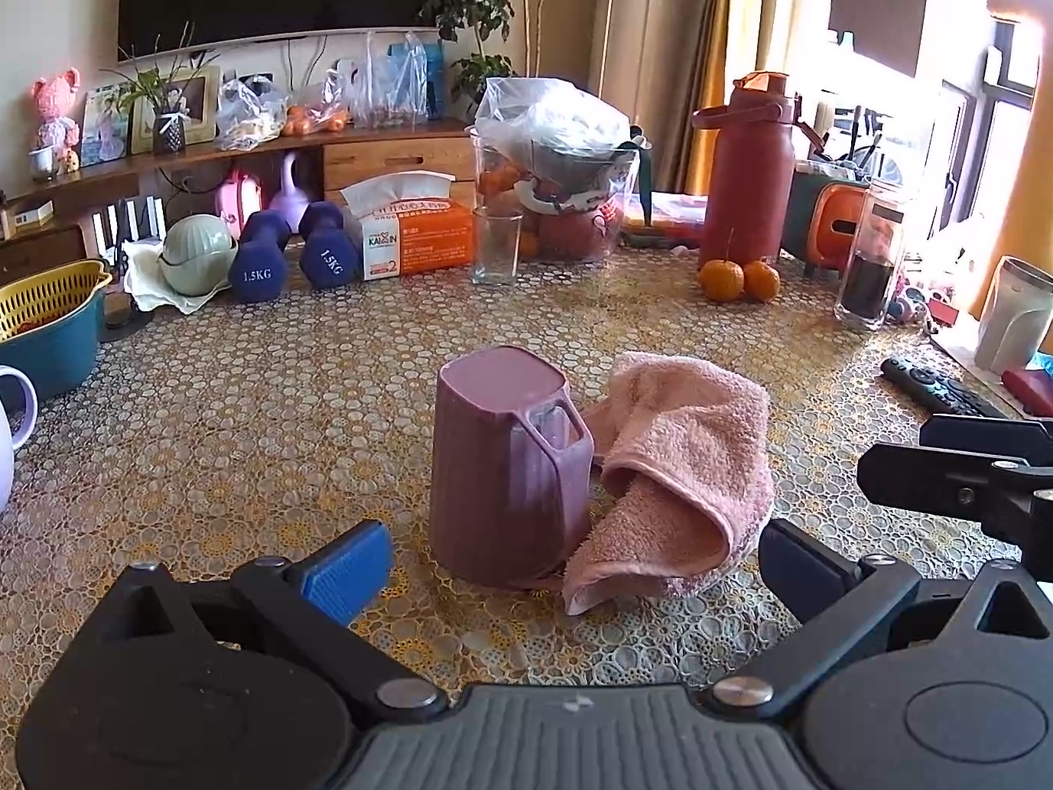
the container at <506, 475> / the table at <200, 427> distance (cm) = 26.7
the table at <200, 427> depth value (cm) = 35.4
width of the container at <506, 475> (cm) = 7.5
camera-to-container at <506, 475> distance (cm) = 24.6
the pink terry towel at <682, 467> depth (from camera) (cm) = 26.5
